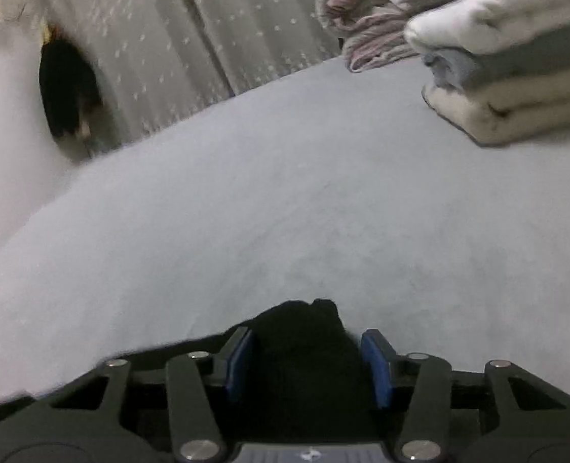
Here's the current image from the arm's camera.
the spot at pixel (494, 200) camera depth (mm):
214
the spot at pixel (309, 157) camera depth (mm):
419
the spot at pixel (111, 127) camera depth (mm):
2723
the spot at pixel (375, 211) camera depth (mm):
262
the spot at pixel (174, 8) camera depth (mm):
2244
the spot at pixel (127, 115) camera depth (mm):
2658
